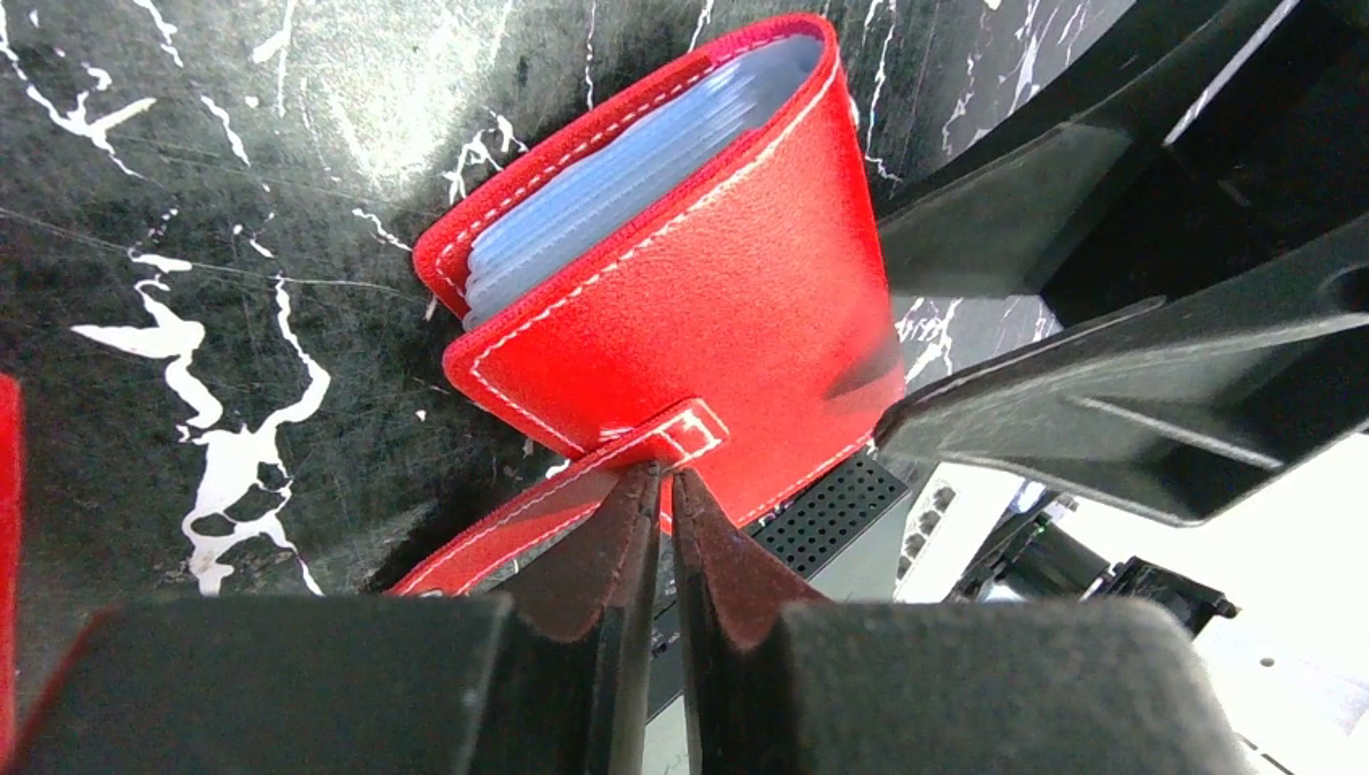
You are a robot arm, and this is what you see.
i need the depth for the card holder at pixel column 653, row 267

103 millimetres

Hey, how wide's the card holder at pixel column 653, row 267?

72 millimetres

